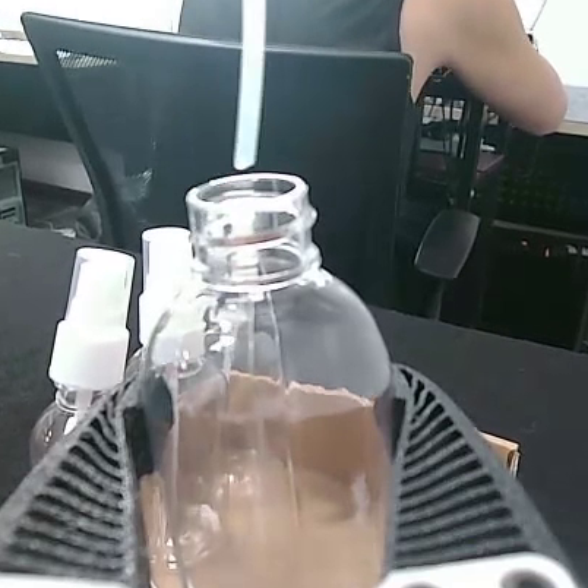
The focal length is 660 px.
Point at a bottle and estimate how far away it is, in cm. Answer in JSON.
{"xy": [89, 344], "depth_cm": 20.6}
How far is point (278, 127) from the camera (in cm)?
74.2
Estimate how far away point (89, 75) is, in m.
0.78
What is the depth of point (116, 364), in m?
0.21
